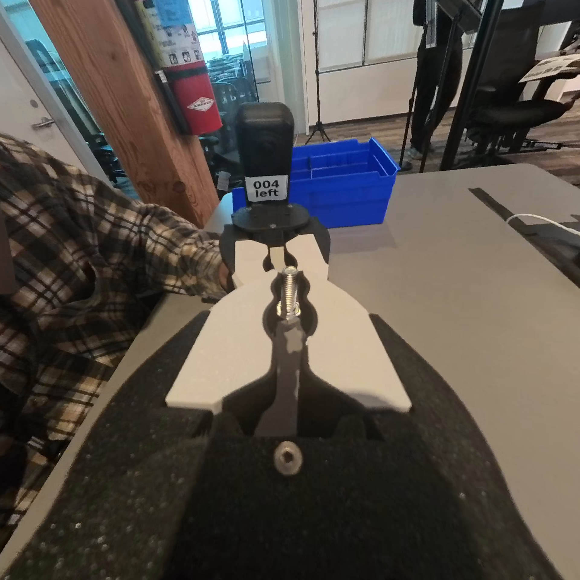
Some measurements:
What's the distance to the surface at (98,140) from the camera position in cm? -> 327.3cm or so.
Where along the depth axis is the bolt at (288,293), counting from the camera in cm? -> Close to 13.7cm.
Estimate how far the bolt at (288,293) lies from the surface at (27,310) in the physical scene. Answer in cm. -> Close to 29.7cm.
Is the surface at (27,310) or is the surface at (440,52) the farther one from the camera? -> The surface at (440,52), I'd say.
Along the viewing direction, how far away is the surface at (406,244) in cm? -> Around 41.7cm.
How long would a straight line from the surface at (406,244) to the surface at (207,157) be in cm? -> About 230.2cm, straight-line.
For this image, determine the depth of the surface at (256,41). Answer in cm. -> About 356.2cm.
